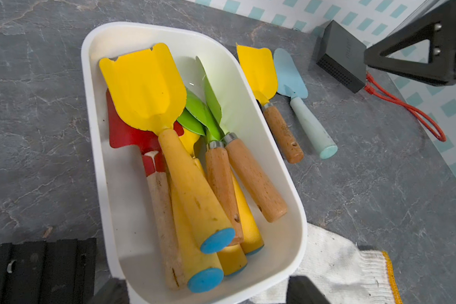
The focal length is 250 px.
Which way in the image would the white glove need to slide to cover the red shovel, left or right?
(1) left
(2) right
(1)
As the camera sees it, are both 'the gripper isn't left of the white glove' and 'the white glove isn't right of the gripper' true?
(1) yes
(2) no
(2)
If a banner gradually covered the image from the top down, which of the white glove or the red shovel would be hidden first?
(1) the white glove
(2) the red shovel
(2)
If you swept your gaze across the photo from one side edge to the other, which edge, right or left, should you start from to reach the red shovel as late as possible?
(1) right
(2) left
(1)
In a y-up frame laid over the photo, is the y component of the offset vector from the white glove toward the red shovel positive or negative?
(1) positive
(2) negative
(1)
